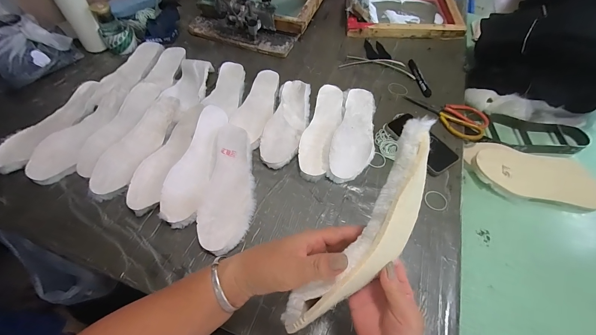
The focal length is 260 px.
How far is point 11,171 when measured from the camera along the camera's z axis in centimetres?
53.6

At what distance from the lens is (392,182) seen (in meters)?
0.24

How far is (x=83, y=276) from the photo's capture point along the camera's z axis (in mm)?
640

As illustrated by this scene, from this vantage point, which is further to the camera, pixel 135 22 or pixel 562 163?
pixel 135 22

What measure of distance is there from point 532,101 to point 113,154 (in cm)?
102.6

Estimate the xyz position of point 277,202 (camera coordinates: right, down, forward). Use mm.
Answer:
(-41, 70, 521)

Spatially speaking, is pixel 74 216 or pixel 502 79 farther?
pixel 502 79

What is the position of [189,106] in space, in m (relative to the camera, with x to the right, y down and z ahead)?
(-0.261, -0.148, 0.628)

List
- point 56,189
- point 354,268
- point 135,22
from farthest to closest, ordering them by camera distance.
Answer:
point 135,22 > point 56,189 > point 354,268

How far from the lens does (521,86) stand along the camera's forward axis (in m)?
0.63

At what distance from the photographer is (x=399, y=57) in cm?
77.4

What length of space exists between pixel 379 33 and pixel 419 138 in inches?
28.12

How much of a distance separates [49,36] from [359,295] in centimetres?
96.1

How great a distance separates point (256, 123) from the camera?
0.61 metres

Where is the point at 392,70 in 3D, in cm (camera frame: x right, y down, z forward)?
(26.7, -27.5, 73.7)

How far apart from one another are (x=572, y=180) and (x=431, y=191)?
1.085 ft

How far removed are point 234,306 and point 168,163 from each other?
0.35m

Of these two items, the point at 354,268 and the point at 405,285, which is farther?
the point at 405,285

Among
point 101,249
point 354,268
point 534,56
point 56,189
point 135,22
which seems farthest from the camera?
point 135,22

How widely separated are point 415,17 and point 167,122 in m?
0.85

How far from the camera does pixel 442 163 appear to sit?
0.55 m

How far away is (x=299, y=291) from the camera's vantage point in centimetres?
26.0

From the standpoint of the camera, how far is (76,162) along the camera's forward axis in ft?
1.76
